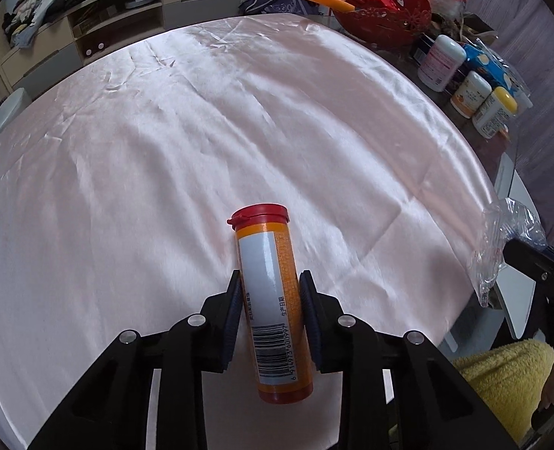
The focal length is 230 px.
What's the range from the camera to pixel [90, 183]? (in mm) 139 mm
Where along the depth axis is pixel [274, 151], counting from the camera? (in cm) 17.0 cm
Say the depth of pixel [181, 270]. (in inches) 5.1 in
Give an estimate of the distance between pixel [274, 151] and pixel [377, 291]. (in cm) 12.6 cm
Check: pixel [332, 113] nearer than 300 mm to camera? yes
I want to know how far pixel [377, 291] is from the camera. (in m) 0.140 m
